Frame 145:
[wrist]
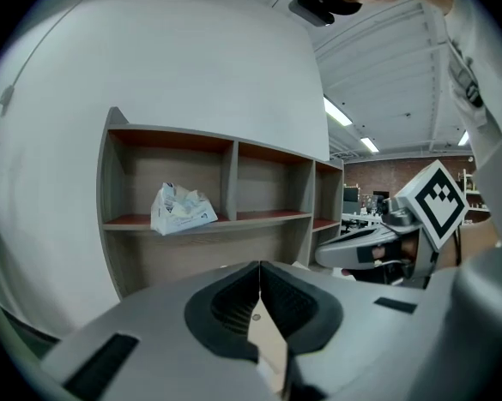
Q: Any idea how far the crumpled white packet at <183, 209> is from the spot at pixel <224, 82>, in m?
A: 0.494 m
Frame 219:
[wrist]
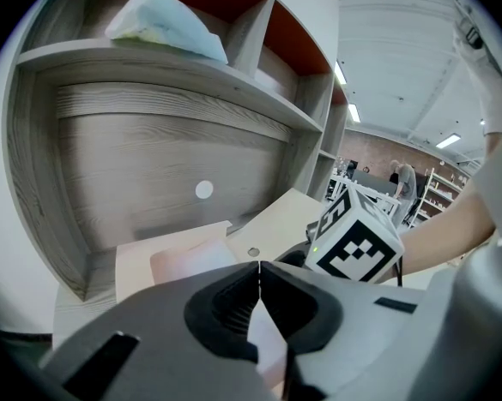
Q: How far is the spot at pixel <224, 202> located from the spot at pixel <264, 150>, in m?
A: 0.213 m
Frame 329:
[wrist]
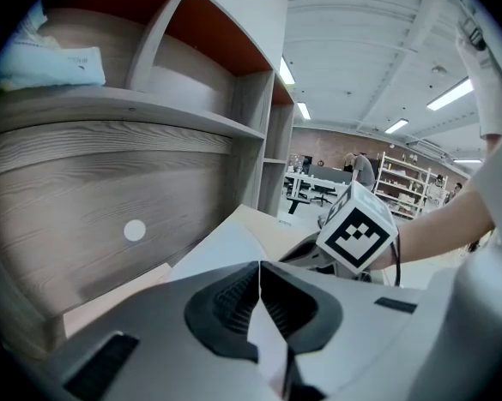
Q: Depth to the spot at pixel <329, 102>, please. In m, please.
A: 2.654 m
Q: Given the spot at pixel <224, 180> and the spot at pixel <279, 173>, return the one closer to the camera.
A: The spot at pixel <224, 180>
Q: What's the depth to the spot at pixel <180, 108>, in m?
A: 0.138 m
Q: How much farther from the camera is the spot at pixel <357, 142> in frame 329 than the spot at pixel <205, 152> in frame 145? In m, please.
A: 3.121 m
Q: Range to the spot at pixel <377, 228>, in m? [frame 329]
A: 0.092 m
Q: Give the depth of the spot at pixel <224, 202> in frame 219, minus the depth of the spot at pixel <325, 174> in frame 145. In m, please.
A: -0.235 m
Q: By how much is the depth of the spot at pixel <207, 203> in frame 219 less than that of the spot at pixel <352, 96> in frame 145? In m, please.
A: 1.087 m
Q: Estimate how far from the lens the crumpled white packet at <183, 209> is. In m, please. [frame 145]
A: 0.254 m
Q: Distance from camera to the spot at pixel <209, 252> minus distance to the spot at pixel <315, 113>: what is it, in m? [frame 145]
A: -0.193 m
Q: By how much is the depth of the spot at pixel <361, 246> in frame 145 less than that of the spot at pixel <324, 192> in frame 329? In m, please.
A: 3.330 m
